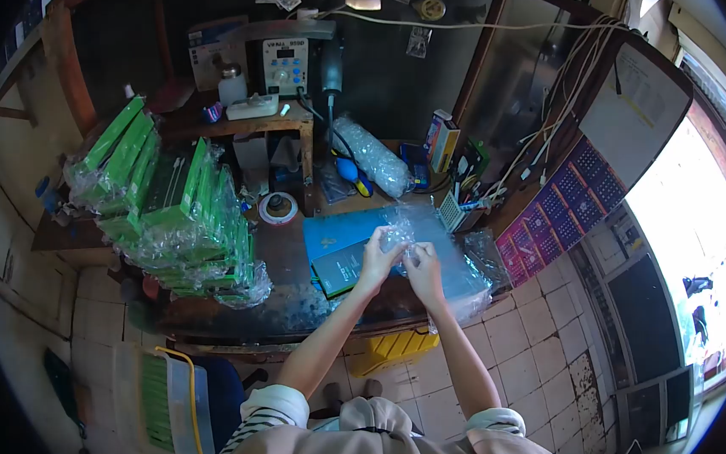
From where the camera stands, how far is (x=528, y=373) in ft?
4.136

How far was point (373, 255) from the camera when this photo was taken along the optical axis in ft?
1.472

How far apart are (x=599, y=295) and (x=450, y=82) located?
200.8 centimetres

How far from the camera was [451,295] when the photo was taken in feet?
1.957

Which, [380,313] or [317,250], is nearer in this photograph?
[380,313]

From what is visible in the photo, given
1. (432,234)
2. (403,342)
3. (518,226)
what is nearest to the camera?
(518,226)

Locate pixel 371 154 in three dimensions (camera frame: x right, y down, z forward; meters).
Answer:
(0.023, -0.187, 0.655)

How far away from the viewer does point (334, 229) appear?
658mm

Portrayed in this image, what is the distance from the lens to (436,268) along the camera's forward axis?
16.81 inches

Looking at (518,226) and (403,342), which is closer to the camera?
(518,226)

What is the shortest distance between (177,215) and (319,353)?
0.288 meters

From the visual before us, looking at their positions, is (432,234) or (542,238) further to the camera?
(432,234)

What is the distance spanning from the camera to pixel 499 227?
0.647 metres

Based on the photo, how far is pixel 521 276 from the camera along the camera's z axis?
0.567m

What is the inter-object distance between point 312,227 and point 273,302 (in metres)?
0.220

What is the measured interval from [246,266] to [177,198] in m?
0.240

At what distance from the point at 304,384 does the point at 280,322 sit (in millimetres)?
210

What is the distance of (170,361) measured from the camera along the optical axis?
44.2 centimetres

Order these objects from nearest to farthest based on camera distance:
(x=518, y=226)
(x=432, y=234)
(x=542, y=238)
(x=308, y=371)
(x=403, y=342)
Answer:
(x=308, y=371), (x=542, y=238), (x=518, y=226), (x=432, y=234), (x=403, y=342)

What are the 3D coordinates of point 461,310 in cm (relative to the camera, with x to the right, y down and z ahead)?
(23.7, 20.5, 58.1)

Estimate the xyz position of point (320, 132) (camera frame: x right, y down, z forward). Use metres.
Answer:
(-0.139, -0.301, 0.795)

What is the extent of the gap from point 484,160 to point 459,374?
0.543 m

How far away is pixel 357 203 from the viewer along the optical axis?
71.6 centimetres
